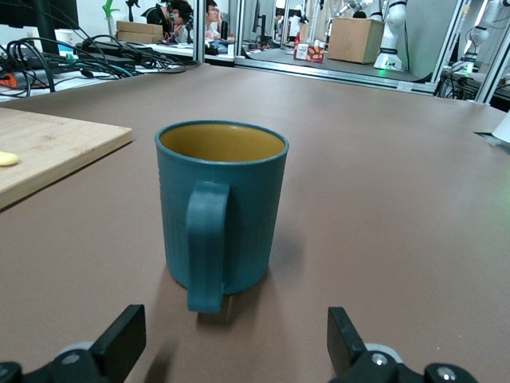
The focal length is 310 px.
approx. length of the handle	7.0 cm.
distance from the cup at x=221, y=167 to the cutting board at x=53, y=147	29.0 cm.
the cup at x=221, y=167 aperture needed	7.1 cm.
